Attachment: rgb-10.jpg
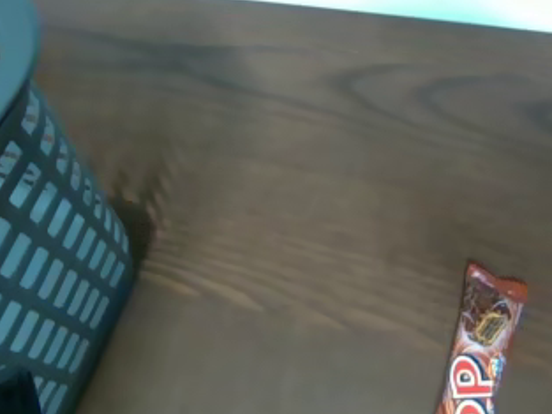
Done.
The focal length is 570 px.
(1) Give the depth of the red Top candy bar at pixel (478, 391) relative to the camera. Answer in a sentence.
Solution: It's about 16.6 inches away.
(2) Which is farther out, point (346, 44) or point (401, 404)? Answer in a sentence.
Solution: That would be point (346, 44).
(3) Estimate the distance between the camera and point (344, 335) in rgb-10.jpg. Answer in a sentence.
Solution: That's 18.9 inches.
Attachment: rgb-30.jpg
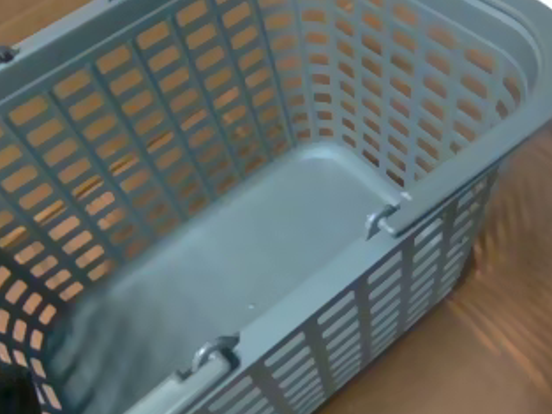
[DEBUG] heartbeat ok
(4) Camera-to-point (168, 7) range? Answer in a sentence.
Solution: I'd say 16.8 inches.
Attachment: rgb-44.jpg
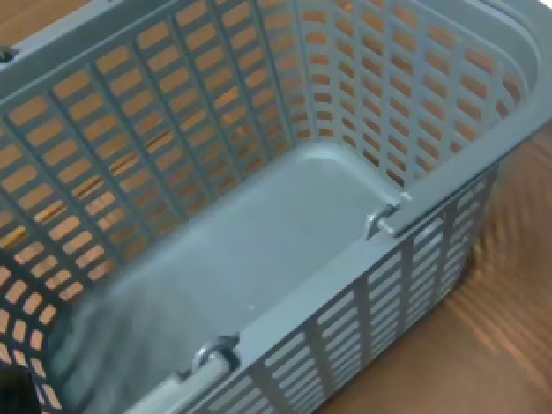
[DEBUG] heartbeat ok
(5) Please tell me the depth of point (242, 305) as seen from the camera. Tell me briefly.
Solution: Maybe 21.5 inches.
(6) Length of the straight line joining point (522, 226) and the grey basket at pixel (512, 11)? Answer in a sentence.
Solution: The distance is about 11.1 inches.
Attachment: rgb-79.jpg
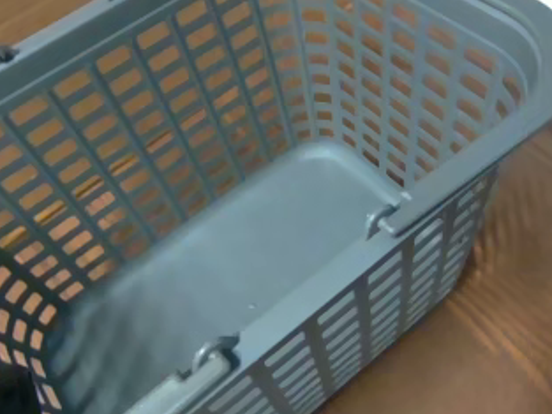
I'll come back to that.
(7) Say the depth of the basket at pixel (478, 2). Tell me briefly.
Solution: Estimated at 13.6 inches.
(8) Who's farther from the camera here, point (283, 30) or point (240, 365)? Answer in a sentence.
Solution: Point (283, 30) lies farther out.
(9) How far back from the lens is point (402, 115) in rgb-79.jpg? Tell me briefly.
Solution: Maybe 19.2 inches.
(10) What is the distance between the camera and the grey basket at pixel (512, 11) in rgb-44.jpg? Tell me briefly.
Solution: 12.9 inches, roughly.
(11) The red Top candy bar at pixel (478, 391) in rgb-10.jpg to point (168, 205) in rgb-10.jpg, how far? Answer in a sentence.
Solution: The distance is about 12.8 inches.
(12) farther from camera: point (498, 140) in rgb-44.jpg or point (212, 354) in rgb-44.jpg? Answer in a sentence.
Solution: That's point (498, 140) in rgb-44.jpg.
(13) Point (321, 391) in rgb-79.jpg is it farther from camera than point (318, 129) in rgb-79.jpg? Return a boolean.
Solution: False
